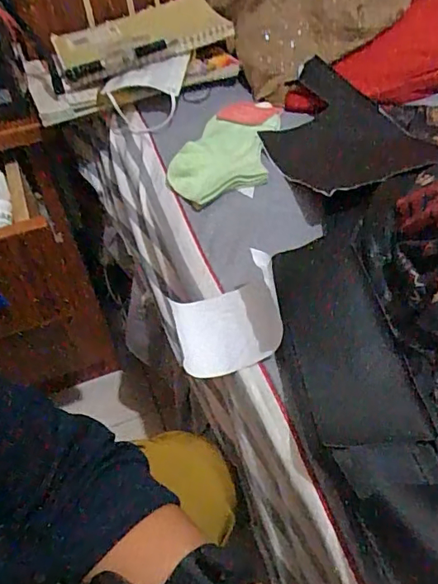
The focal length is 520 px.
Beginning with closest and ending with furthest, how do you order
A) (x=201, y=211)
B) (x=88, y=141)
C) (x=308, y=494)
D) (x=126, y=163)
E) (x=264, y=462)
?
(x=308, y=494)
(x=264, y=462)
(x=201, y=211)
(x=126, y=163)
(x=88, y=141)

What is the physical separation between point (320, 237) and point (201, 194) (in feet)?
0.456

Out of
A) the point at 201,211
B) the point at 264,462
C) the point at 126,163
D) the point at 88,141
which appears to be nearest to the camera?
the point at 264,462

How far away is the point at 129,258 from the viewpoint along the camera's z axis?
671 mm

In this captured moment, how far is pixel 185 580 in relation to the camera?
0.908ft

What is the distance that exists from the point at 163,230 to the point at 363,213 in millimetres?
214

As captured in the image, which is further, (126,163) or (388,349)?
(126,163)

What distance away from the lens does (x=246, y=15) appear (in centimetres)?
63.5

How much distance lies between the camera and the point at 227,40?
0.628m

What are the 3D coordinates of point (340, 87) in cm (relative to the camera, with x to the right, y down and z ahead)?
(13.7, -22.9, 59.1)

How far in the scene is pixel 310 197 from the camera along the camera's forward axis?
47.8 cm

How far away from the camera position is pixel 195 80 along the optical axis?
631 mm

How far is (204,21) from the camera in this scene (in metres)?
0.641

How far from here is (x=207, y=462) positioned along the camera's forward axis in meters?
0.460

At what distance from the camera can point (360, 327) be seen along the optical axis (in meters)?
0.355

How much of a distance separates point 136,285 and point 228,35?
31.3 centimetres

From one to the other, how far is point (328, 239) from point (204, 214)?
5.25 inches

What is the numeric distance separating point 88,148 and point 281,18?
0.913 feet

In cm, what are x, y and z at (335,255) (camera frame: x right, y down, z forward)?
(9.1, -2.8, 40.0)

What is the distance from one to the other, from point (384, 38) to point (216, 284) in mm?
387

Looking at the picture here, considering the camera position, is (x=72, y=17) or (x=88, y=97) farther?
(x=72, y=17)

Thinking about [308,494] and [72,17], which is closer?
[308,494]

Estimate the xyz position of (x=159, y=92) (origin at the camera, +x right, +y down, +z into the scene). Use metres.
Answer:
(-0.064, -0.219, 0.587)
